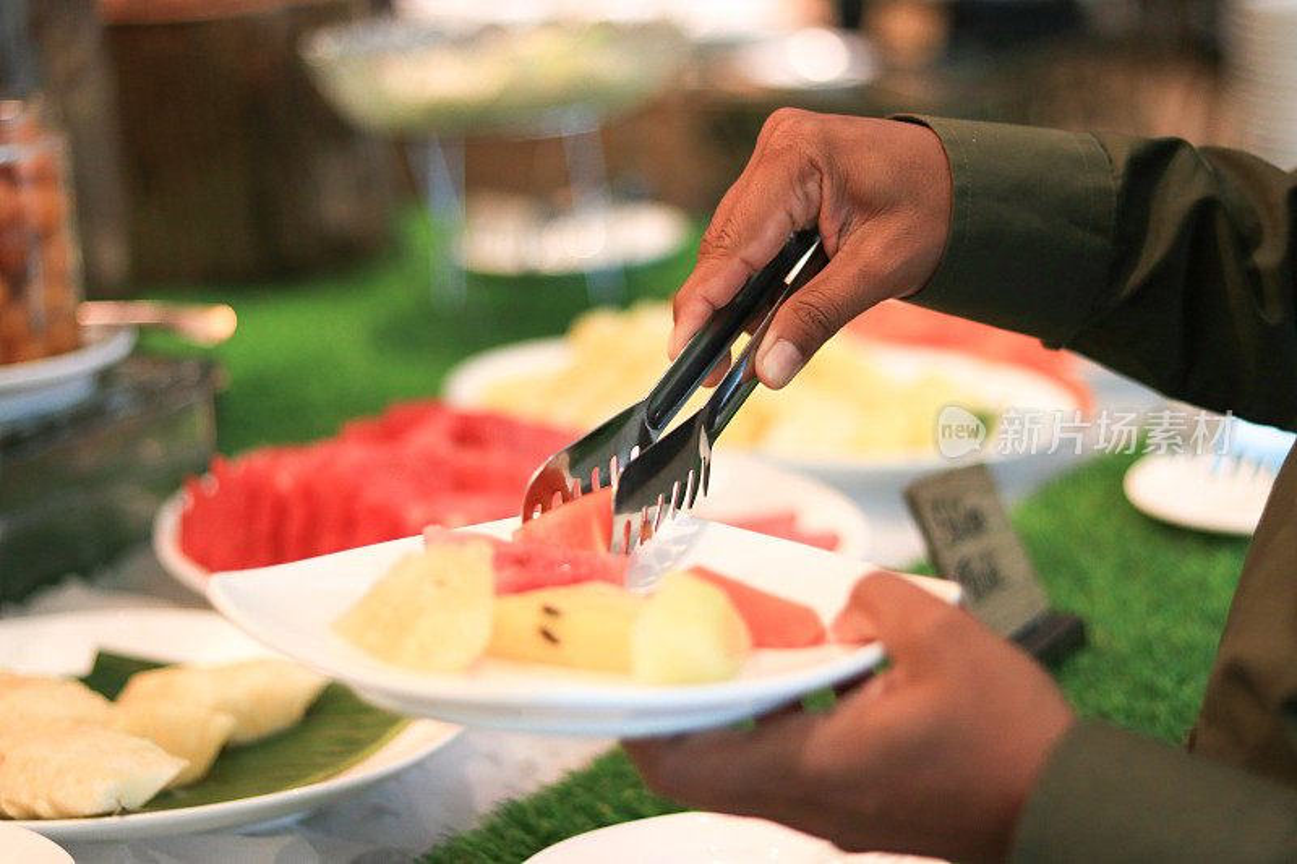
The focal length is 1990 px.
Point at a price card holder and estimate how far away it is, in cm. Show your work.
Location: (989, 560)
Opposite edges: (928, 477), (1059, 657)
Apparent size = √((1059 - 928)² + (657 - 477)²) = 223 px
Real size ≈ 10.7 cm
Depth = focal length · real size / apparent size = 1990 · 10.7 / 223 = 95.5 cm
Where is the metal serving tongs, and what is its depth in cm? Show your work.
Location: (696, 436)
Opposite edges: (615, 550), (822, 245)
Apparent size = √((822 - 615)² + (550 - 245)²) = 369 px
Real size ≈ 13.4 cm
Depth = focal length · real size / apparent size = 1990 · 13.4 / 369 = 72.3 cm
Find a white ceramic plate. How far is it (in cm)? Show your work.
Location: (558, 692)
Opposite edges: (208, 595), (954, 595)
Apparent size = 954 - 208 = 746 px
Real size ≈ 23.7 cm
Depth = focal length · real size / apparent size = 1990 · 23.7 / 746 = 63.2 cm
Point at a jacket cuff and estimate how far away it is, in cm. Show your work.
Location: (1023, 227)
Opposite edges: (1014, 127), (1046, 344)
Apparent size = √((1046 - 1014)² + (344 - 127)²) = 219 px
Real size ≈ 9.3 cm
Depth = focal length · real size / apparent size = 1990 · 9.3 / 219 = 84.5 cm
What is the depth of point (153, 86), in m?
1.892
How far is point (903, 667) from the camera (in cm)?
62.3
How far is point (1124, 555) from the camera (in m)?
1.156
